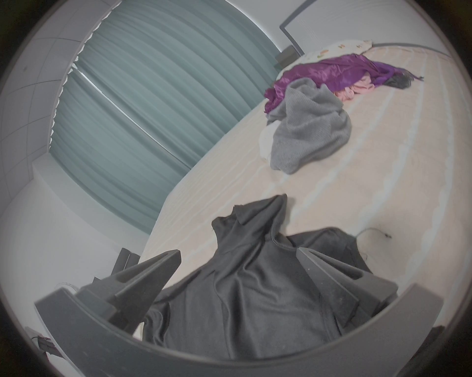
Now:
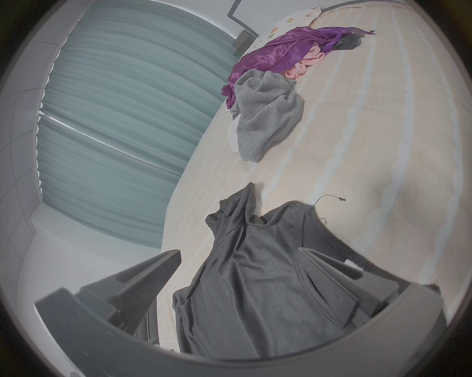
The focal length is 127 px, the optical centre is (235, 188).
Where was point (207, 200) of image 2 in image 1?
[217, 200]
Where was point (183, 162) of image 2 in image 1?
[196, 156]
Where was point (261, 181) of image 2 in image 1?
[293, 196]
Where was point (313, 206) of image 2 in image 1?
[355, 238]
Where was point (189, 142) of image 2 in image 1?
[207, 138]
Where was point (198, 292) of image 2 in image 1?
[181, 299]
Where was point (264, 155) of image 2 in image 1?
[299, 169]
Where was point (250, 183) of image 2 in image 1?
[283, 195]
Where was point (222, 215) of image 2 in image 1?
[234, 222]
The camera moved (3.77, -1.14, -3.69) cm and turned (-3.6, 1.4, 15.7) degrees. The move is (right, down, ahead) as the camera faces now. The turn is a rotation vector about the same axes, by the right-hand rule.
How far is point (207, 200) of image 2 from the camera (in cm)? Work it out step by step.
Same point in image 1: (217, 200)
Lens distortion: small
Without the rotation = (217, 200) rotated by (3.6, -1.4, -15.7) degrees = (217, 197)
Disparity in x = 217 − 207 = 10 px
Pixels from centre = 217 − 235 = -18 px
Depth = (focal length × move right − pixels from centre × move ahead) ÷ disparity = (127 × 3.77 − (-18) × (-3.69)) ÷ 10 = (478.79 − 66.42) ÷ 10 = 412.37 ÷ 10 = 41.2 cm
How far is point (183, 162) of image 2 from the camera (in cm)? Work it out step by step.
Same point in image 1: (196, 156)
Lens distortion: small
Without the rotation = (196, 156) rotated by (3.6, -1.4, -15.7) degrees = (183, 160)
Disparity in y = 160 − 162 = -2 px, too small to triangulate
Estimated depth ≈ 142.3 cm
